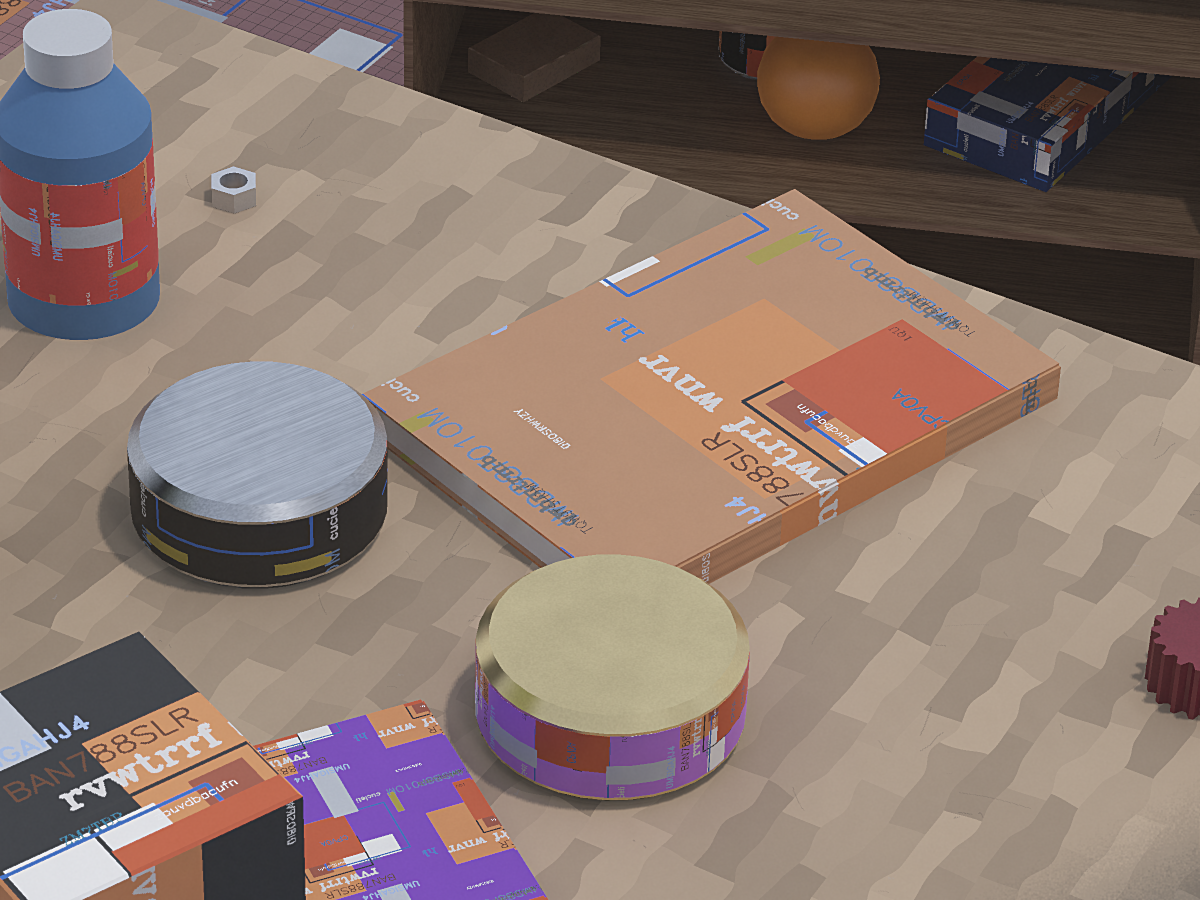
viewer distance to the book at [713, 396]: 1.43 m
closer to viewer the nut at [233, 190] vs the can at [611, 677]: The can
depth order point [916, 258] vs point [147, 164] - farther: Point [916, 258]
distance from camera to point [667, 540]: 1.37 m
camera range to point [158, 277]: 1.49 m
